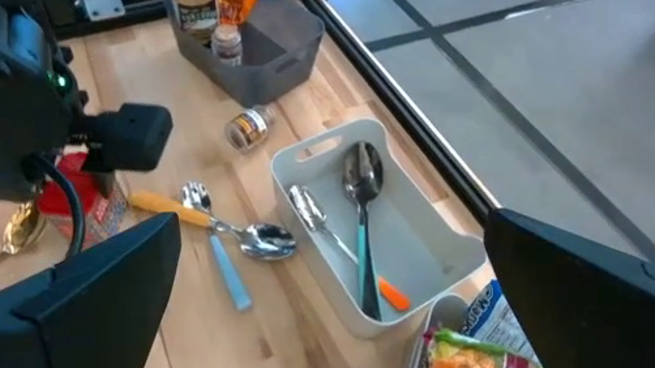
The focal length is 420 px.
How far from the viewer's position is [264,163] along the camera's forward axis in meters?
0.511

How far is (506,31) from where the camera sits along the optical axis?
85.85 inches

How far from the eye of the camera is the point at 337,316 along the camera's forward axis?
0.422 m

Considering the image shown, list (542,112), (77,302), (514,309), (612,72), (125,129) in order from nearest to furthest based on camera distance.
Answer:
(77,302)
(514,309)
(125,129)
(542,112)
(612,72)

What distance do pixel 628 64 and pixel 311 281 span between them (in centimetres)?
237.9

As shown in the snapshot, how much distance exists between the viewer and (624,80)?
2.075 m

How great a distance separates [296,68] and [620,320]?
520mm

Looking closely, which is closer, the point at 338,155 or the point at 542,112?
the point at 338,155

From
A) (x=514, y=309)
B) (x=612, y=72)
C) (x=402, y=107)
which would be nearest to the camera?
(x=514, y=309)

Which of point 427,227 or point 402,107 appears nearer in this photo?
point 427,227

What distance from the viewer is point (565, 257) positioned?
0.083 m

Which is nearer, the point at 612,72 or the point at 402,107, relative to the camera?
the point at 402,107

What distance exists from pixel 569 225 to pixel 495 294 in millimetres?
1396

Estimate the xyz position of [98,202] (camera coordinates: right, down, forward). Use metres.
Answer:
(-0.210, 0.017, 0.378)

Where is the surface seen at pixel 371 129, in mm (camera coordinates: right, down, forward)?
(47, -60, 468)

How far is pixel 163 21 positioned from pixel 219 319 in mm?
471

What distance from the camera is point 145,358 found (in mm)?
88

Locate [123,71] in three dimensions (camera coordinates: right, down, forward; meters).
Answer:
(-0.285, -0.157, 0.568)

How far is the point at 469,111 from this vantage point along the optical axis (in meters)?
1.811

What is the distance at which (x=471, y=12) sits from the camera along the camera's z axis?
2244 mm

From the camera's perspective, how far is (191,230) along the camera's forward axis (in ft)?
1.479

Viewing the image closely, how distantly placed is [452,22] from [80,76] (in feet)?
6.581

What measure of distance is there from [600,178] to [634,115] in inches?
18.84
